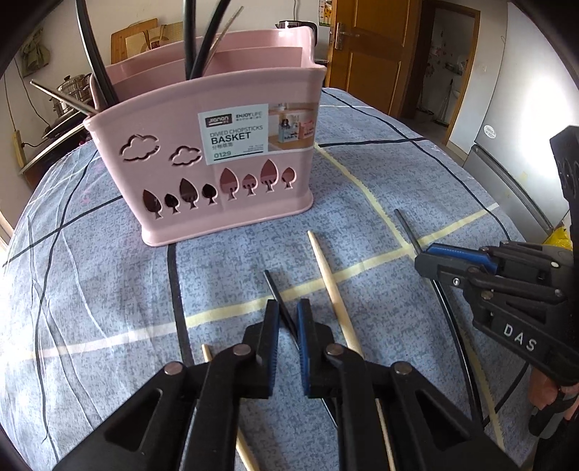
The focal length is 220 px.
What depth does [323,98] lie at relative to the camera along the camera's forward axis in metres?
0.379

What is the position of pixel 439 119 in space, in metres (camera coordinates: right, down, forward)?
(2.496, -2.112, 2.522)

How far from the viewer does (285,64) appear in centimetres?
11.5

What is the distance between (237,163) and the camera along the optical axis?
0.129 m

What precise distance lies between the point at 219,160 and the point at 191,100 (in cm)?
4.3

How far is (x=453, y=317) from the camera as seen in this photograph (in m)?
0.119

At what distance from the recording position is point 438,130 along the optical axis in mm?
2341

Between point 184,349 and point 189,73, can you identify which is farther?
point 184,349

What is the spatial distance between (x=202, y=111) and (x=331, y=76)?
129.6 centimetres

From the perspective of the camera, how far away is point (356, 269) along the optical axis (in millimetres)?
142

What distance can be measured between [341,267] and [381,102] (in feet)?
5.552

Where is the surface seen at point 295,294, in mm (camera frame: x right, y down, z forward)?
(5, 27, 133)

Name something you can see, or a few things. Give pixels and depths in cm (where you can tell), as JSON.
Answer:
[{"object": "black chopstick", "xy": [280, 303]}, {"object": "pink basket", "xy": [217, 159], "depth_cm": 12.1}]

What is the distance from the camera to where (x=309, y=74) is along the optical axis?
0.092m

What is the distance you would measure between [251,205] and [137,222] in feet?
0.354

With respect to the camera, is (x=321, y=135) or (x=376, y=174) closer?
(x=376, y=174)

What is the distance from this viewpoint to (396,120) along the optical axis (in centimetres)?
31.8

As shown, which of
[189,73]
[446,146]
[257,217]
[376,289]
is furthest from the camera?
[446,146]
